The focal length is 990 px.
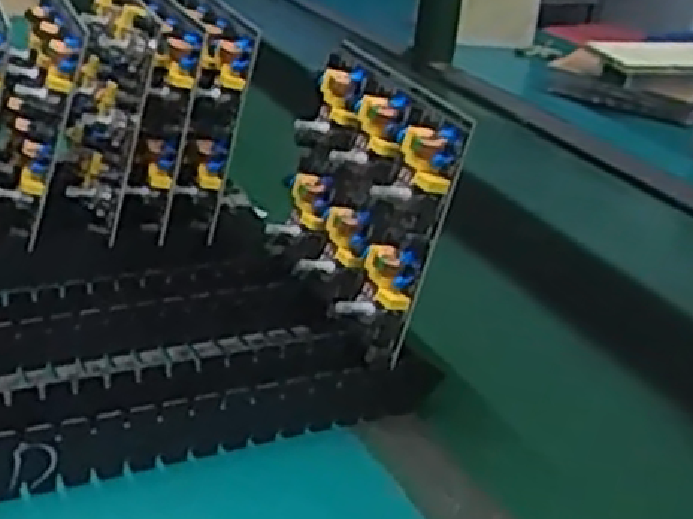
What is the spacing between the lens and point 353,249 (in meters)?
0.522

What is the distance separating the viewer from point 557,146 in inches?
39.91

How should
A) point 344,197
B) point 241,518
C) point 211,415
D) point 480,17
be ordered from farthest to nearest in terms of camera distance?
point 480,17
point 344,197
point 211,415
point 241,518

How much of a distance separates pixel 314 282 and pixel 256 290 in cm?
3.3

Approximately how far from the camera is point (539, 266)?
2.413ft

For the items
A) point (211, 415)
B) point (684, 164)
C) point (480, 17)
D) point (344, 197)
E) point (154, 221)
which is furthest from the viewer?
point (480, 17)

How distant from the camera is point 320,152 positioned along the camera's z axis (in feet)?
1.909

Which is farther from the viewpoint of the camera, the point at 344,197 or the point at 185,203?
the point at 185,203

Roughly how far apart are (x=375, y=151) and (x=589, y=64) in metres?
0.716

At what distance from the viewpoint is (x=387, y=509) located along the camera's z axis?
44.0 cm

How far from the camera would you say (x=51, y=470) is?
43.6 cm

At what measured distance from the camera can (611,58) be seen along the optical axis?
3.660 feet

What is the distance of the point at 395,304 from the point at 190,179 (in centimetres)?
20.4

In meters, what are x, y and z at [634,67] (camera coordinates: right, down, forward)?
(0.324, -0.216, 1.113)

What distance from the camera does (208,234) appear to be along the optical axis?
0.616 metres

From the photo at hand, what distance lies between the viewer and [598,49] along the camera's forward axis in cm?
114.6

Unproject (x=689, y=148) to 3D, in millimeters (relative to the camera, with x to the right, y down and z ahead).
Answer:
(356, -116, 1027)

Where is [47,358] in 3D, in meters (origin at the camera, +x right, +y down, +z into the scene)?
(-0.158, 0.052, 0.519)

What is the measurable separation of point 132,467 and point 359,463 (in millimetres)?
106

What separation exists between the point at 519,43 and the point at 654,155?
413mm

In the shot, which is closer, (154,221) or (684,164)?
(154,221)

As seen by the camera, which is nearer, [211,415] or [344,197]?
[211,415]

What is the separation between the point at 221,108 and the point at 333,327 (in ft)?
0.544
